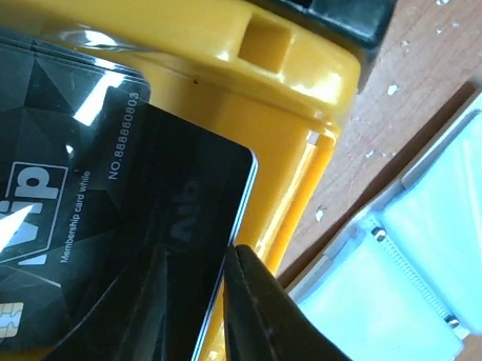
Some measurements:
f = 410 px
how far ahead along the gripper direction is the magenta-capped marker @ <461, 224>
I can't see the magenta-capped marker here.
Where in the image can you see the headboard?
This photo doesn't show any headboard.
